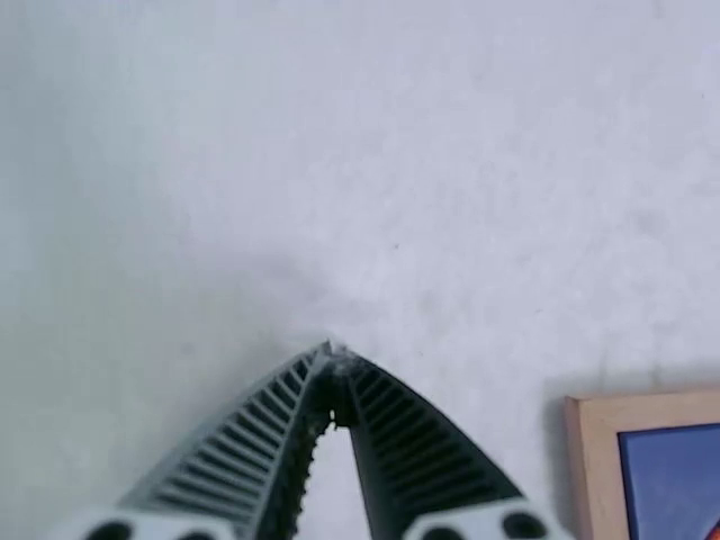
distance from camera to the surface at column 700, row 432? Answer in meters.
approx. 0.133 m

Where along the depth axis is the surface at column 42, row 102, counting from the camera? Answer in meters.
approx. 0.142 m

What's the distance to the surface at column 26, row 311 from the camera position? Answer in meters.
approx. 0.140 m

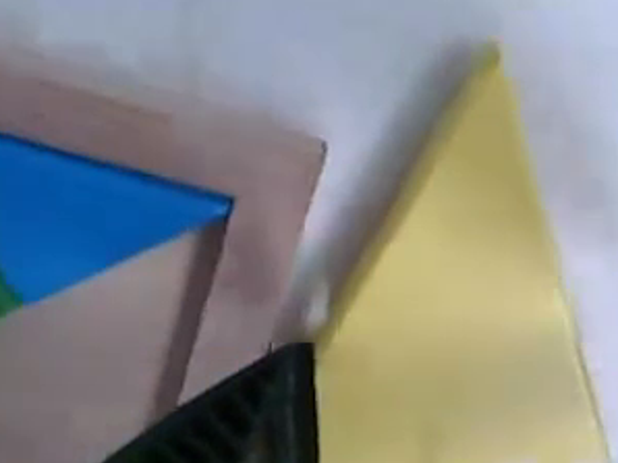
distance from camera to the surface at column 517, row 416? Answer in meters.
approx. 0.158 m

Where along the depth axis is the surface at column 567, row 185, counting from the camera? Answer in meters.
approx. 0.139 m

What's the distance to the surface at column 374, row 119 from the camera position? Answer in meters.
approx. 0.135 m

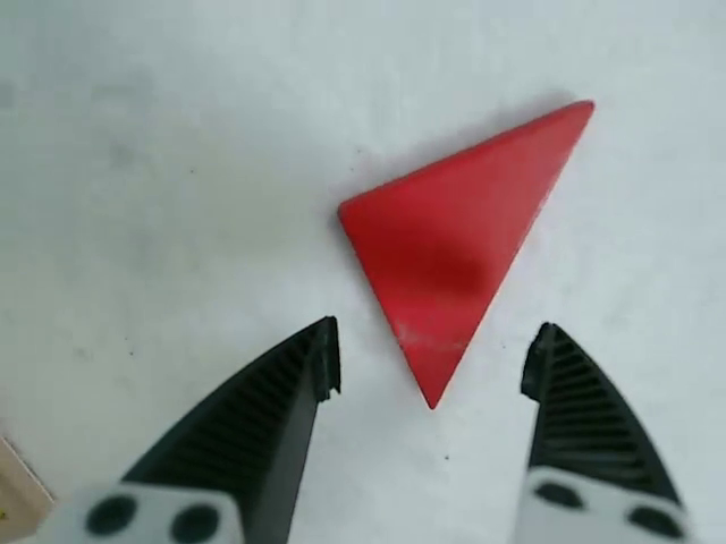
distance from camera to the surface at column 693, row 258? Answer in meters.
approx. 0.150 m

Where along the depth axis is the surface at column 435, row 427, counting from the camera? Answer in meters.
approx. 0.169 m

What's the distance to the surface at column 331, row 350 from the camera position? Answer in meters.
approx. 0.124 m

